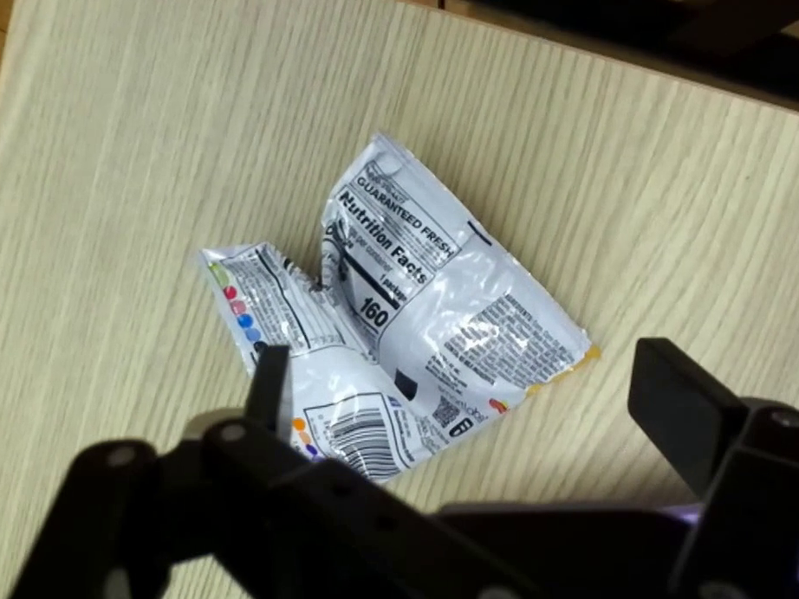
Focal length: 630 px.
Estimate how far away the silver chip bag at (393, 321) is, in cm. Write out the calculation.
Actual size ≈ 10.1 cm
Edges: (322, 215), (469, 435)
Size in pixels = √((469 − 322)² + (435 − 215)²) = 265 px
Depth = focal length × actual size ÷ size in pixels = 630 × 10.1 ÷ 265 = 24.0 cm
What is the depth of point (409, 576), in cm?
7.4
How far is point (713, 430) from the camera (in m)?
0.123
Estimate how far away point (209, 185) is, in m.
0.266
